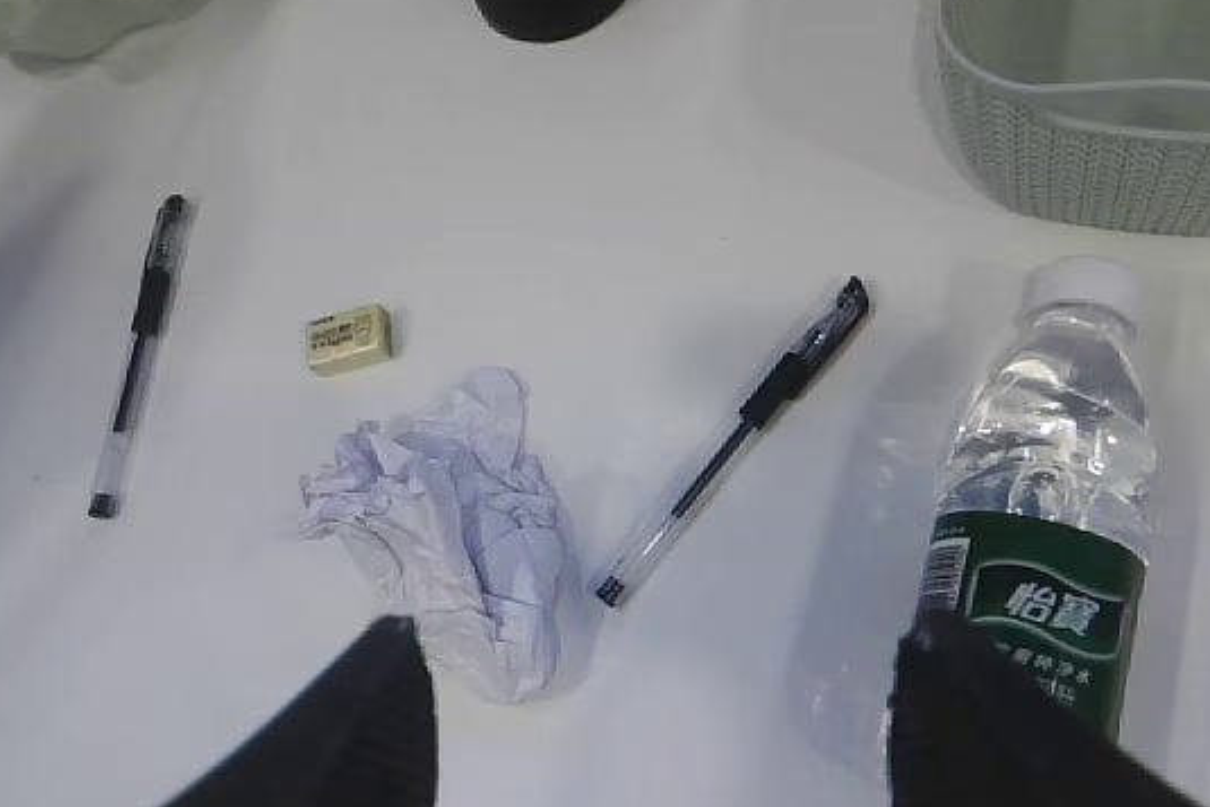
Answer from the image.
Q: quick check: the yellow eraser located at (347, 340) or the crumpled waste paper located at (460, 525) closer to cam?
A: the crumpled waste paper
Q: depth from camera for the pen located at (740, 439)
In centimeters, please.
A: about 40.1 cm
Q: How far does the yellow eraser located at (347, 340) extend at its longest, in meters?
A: about 0.035 m
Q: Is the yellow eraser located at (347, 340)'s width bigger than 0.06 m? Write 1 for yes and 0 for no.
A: 0
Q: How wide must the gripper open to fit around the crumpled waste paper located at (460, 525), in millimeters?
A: about 73 mm
